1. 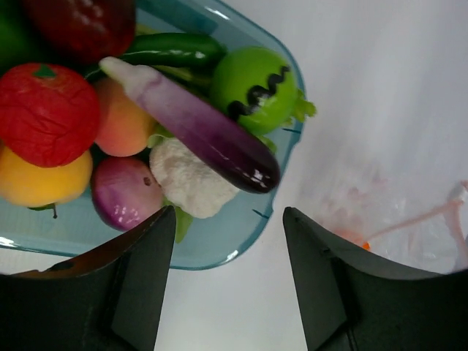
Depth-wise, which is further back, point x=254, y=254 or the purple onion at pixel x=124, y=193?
Point x=254, y=254.

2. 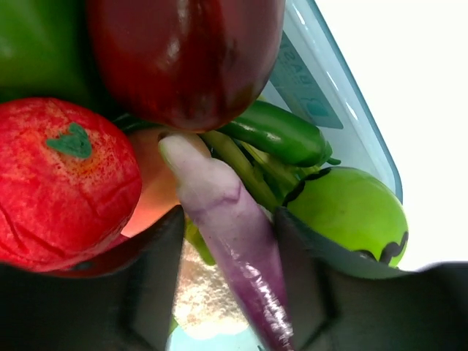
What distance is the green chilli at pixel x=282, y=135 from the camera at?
18.1 centimeters.

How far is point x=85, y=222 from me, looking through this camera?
9.4 centimeters.

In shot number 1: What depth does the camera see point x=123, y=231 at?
28.1 centimeters.

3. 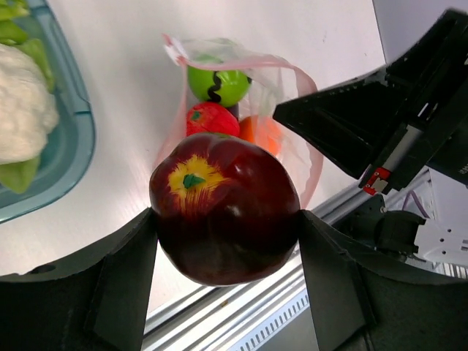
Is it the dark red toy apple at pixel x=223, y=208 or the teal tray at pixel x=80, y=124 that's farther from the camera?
The teal tray.

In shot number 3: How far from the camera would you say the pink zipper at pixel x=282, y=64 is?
19.7 centimeters.

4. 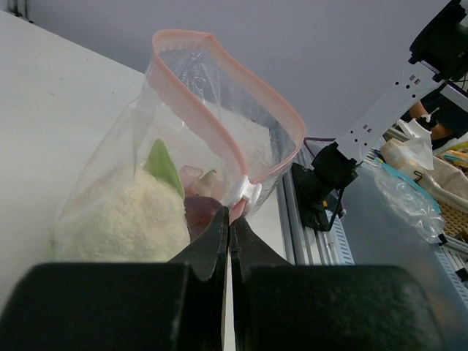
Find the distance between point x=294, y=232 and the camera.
56.9 centimeters.

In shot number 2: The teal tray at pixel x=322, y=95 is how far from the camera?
17.0 centimeters.

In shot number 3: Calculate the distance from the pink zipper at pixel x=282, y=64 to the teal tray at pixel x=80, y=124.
20.8 centimeters.

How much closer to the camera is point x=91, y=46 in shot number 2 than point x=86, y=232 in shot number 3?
25.6 centimeters.

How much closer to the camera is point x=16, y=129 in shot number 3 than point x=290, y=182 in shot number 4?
40.5 centimeters.

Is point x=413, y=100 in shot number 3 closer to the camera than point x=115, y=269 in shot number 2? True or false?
False.

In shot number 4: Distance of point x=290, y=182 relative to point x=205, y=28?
44.4 centimeters.

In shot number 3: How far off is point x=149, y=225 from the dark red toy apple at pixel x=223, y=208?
3.5 centimeters.

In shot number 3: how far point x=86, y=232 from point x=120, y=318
31.2 centimeters.

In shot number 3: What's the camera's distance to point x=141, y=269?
11.3 centimeters.

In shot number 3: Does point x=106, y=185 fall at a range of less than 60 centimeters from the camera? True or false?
True.

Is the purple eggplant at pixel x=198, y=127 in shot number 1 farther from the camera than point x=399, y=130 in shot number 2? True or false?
False.

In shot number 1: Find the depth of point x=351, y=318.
6.9 centimeters.

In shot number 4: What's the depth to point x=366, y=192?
82.5 centimeters.

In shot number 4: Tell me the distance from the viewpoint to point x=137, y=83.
67.2 centimeters.

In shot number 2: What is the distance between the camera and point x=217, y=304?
18.8 centimeters.

